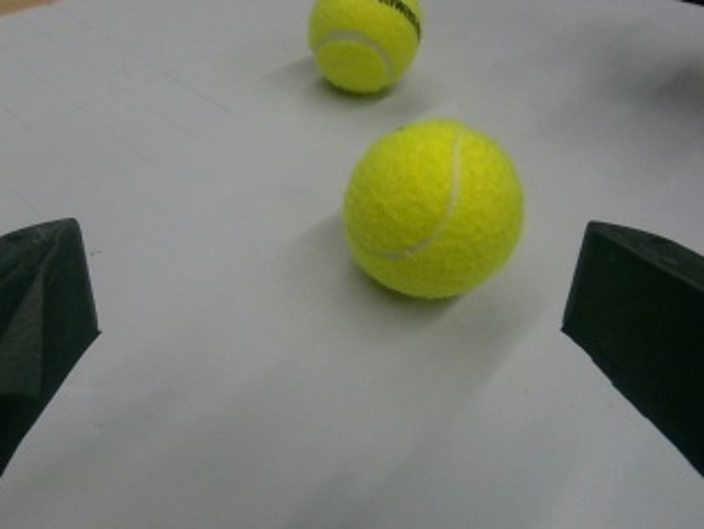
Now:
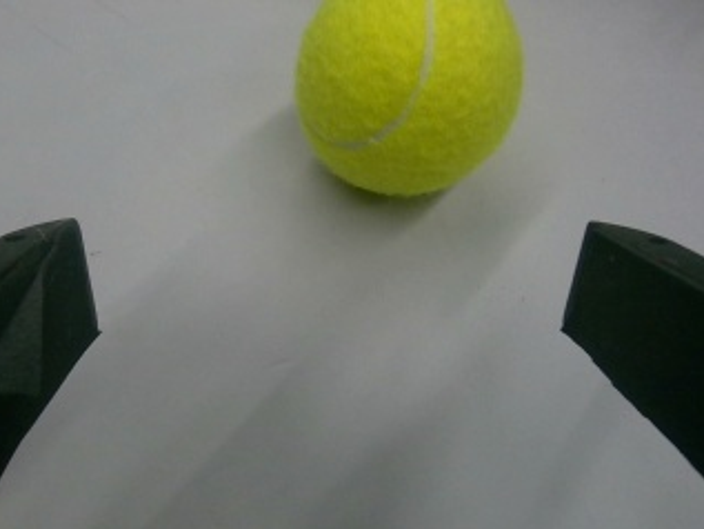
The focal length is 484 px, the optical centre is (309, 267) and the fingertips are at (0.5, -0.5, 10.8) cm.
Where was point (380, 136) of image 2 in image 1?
[414, 251]
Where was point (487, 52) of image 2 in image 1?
[498, 194]
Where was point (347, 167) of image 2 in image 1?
[384, 272]
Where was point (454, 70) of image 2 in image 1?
[473, 206]
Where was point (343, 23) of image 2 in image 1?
[389, 166]
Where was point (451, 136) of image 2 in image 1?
[470, 254]
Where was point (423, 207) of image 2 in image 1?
[442, 309]
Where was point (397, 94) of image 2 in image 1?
[430, 221]
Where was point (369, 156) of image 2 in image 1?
[404, 265]
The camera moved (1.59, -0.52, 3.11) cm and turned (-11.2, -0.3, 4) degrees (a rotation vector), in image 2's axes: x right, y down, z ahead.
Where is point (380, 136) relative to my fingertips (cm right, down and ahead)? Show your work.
Same point in image 1: (414, 251)
Lens distortion: small
Corrected for the turn = (414, 251) rotated by (11.2, 0.3, -4) degrees = (415, 147)
Parallax in x = 415 - 380 = 35 px
Pixels from centre = 415 - 309 = 106 px
Depth = (focal length * move right - pixels from centre * move ahead) / parallax = (484 * 1.59 - 106 * 3.11) / 35 = (769.56 - 329.66) / 35 = 439.9 / 35 = 12.6 cm
Right of the camera = (x - centre x) * depth / focal length = (380 - 309) * 12.6 / 484 = 1.8 cm
Down from the camera = (y - centre y) * depth / focal length = (136 - 267) * 12.6 / 484 = -3.4 cm
Offset = (right, down, depth) - fingertips = (1.8, -3.4, 12.6) - (0.5, -0.5, 10.8) = (1.3, -2.9, 1.8) cm
Would closing now pinch that exact spot? no
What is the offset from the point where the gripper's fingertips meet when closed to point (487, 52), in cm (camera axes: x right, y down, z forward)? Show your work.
Same point in image 1: (498, 194)
Lens distortion: small
Corrected for the turn = (498, 194) rotated by (11.2, 0.3, -4) degrees = (502, 79)
Parallax in y = 79 - 52 = 27 px
Pixels from centre = 79 - 267 = -188 px
Depth = (focal length * move down - pixels from centre * move ahead) / parallax = (484 * (-0.52) - (-188) * 3.11) / 27 = (-251.68 - (-584.68)) / 27 = 333 / 27 = 12.3 cm
Right of the camera = (x - centre x) * depth / focal length = (487 - 309) * 12.3 / 484 = 4.5 cm
Down from the camera = (y - centre y) * depth / focal length = (52 - 267) * 12.3 / 484 = -5.5 cm
Offset = (right, down, depth) - fingertips = (4.5, -5.5, 12.3) - (0.5, -0.5, 10.8) = (4.0, -5.0, 1.5) cm
Would closing now pinch that exact spot? no
